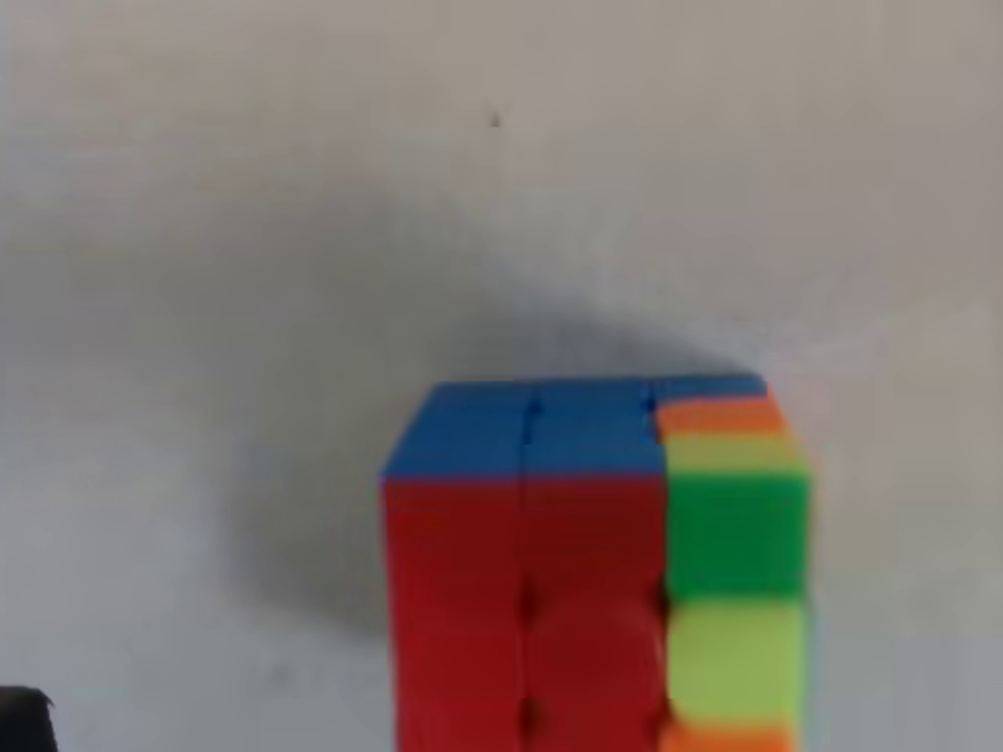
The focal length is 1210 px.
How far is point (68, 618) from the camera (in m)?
0.219
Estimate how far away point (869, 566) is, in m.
0.206
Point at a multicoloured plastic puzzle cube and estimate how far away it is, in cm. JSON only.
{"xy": [599, 536], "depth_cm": 14.7}
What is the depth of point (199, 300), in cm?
19.6
